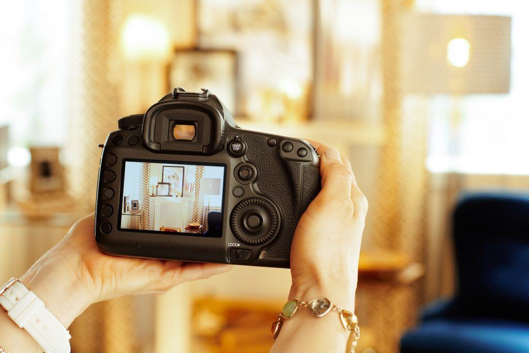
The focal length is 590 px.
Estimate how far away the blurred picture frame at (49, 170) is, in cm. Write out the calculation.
Opposite edges: (47, 146), (47, 193)
Physical span ≈ 19.9 cm
Apparent span = 193 − 146 = 47 px
Distance = focal length × physical span ÷ apparent span = 590 × 19.9 ÷ 47 = 249.8 cm
